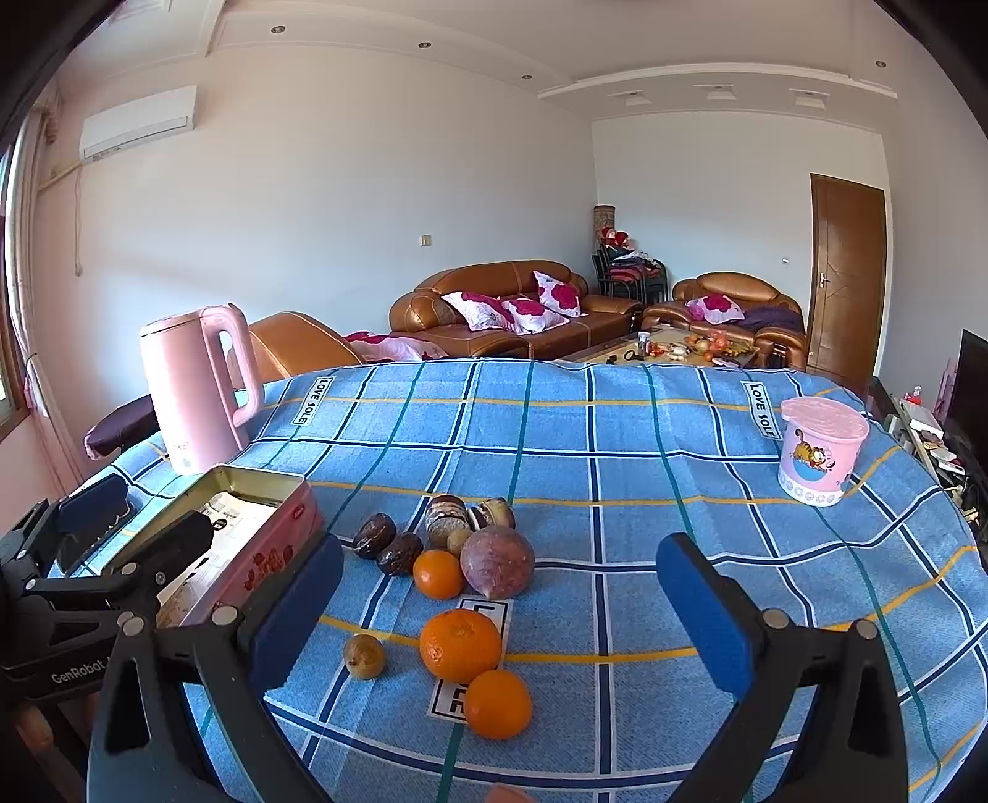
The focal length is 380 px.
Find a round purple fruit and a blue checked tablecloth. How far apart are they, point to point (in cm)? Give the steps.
Round purple fruit: pixel (498, 563), depth ≈ 22.4 cm
Blue checked tablecloth: pixel (618, 433), depth ≈ 41.7 cm
Difference in the image plane ≈ 15.7 cm
Depth difference = 41.7 − 22.4 = 19.3 cm
Distance = √(difference in the image plane² + depth difference²) = √(15.7² + 19.3²) = 24.9 cm
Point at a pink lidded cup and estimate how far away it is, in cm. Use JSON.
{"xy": [819, 448], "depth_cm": 25.7}
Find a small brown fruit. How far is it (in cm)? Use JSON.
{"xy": [365, 656], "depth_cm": 17.9}
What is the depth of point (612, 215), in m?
3.934
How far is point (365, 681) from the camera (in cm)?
18.1
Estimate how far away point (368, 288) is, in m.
2.463
